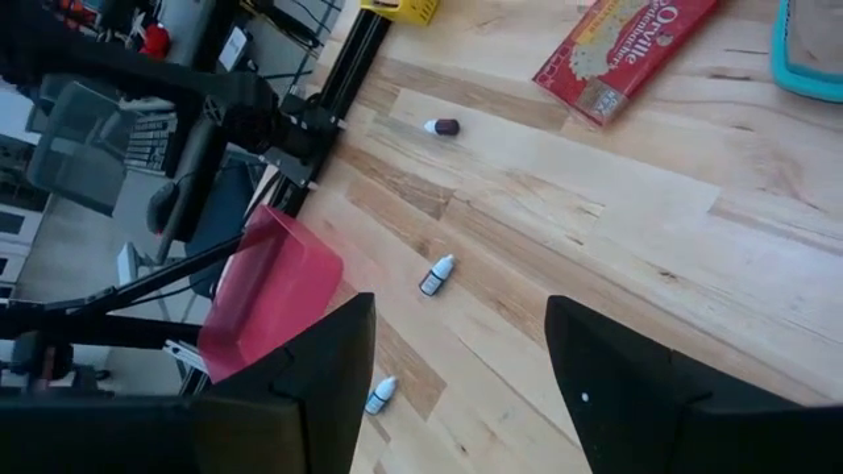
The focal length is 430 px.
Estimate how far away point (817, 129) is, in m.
0.28
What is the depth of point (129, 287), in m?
0.60
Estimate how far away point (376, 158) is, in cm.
59.9
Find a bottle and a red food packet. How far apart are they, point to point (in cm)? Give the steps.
Bottle: at (440, 271), depth ≈ 44.6 cm
Red food packet: at (630, 33), depth ≈ 37.1 cm
Gap across the image ≈ 26.8 cm
Depth gap = 44.6 − 37.1 = 7.5 cm
Straight-line distance = √(gap across the image² + depth gap²) = √(26.8² + 7.5²) = 27.8 cm
